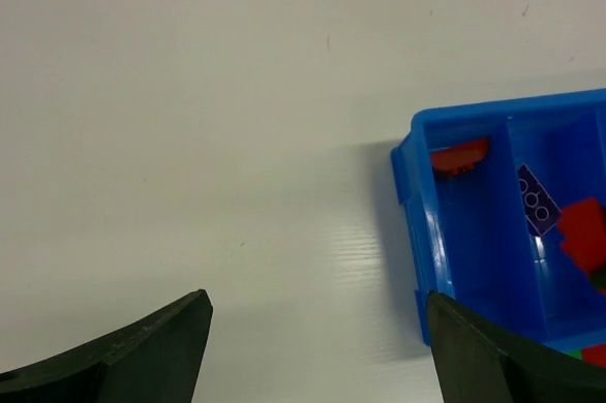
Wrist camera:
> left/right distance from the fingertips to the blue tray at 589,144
Right by 23.3 cm
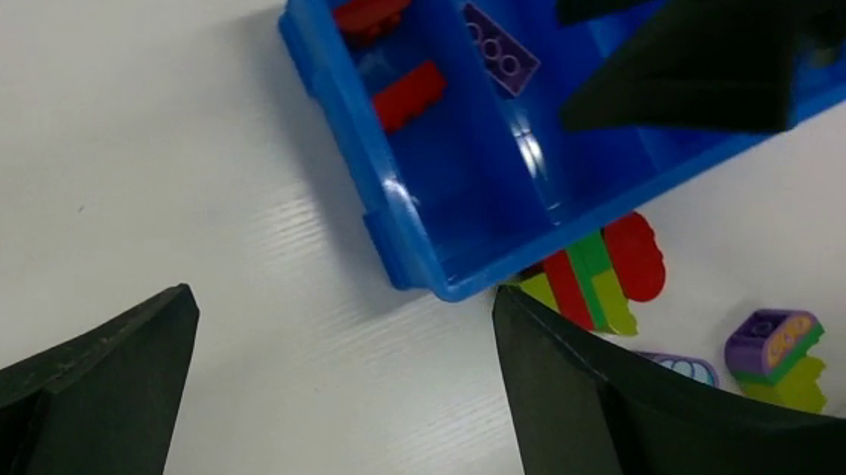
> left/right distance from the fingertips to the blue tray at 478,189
Right by 8.1 cm
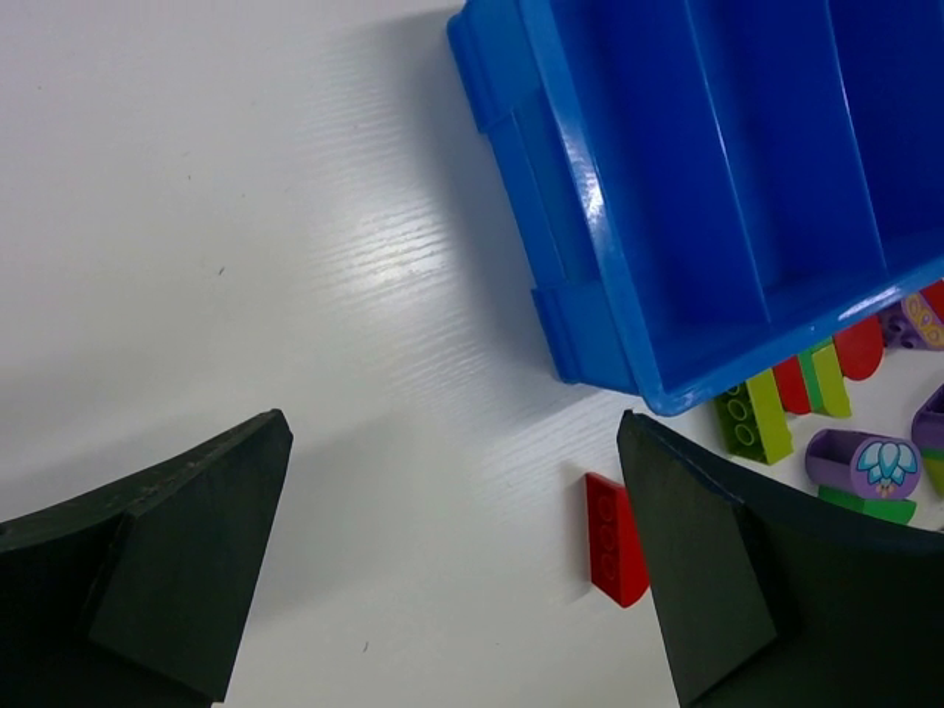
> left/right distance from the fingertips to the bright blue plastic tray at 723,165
Right by 12.0 cm
